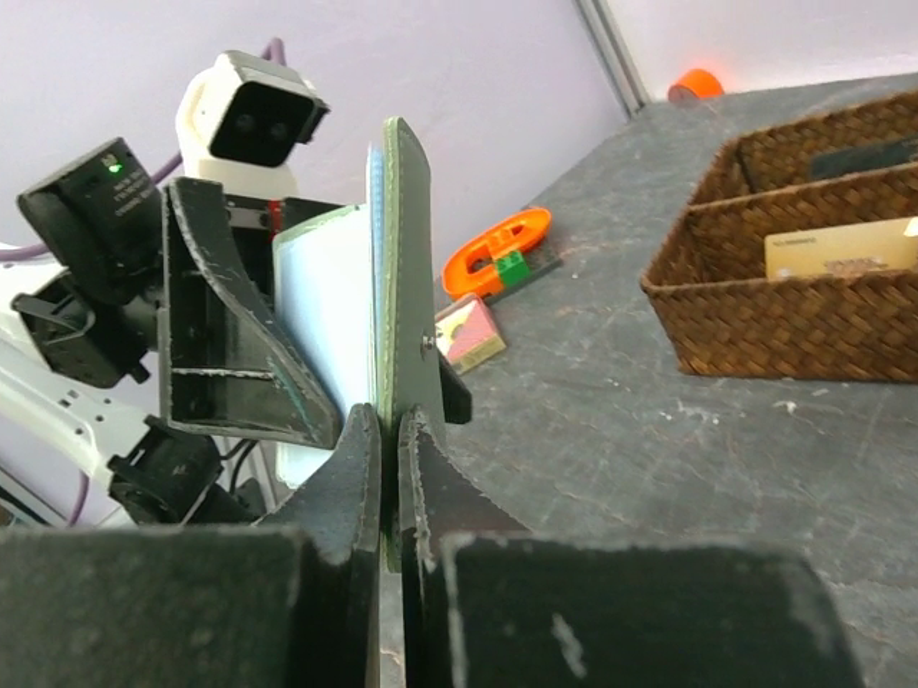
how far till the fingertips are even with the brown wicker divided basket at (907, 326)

The brown wicker divided basket at (907, 326) is 12.2 cm ahead.

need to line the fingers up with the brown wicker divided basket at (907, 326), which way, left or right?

I'm going with right.

